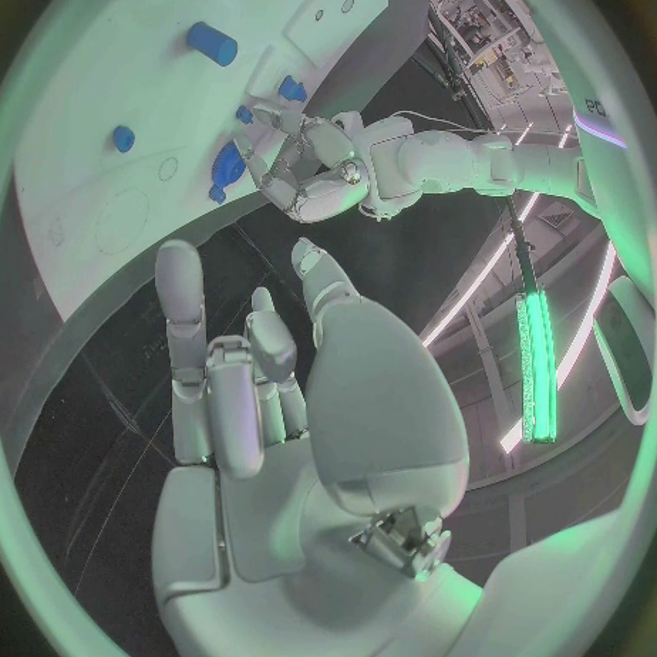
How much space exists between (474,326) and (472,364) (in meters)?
0.429

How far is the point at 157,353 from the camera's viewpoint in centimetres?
53.1

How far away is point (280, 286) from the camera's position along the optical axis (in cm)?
99.0

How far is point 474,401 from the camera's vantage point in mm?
2074

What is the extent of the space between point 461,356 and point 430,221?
7.167 ft

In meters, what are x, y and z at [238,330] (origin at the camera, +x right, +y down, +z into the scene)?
(-0.388, 0.009, 0.768)

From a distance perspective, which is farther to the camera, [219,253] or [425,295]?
[425,295]

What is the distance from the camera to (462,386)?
2266 mm

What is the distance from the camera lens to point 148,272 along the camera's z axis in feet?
0.638

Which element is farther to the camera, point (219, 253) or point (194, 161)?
point (219, 253)

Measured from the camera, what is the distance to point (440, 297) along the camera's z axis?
1062 mm

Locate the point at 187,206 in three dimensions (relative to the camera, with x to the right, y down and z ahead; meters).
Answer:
(-0.189, -0.131, 0.194)

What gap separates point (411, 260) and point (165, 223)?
3.421 feet

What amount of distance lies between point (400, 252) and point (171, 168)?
0.995m

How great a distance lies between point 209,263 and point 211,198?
622mm

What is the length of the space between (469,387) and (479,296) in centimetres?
104.2

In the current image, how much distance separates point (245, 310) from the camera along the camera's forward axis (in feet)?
2.675

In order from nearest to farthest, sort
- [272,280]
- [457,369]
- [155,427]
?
1. [155,427]
2. [272,280]
3. [457,369]

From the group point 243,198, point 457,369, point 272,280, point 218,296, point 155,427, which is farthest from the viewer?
point 457,369

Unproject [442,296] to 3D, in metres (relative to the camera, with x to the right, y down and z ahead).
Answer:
(0.704, -0.153, 1.054)

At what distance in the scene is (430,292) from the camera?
1044mm

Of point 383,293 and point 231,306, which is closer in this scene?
point 231,306

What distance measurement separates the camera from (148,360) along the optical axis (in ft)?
1.635
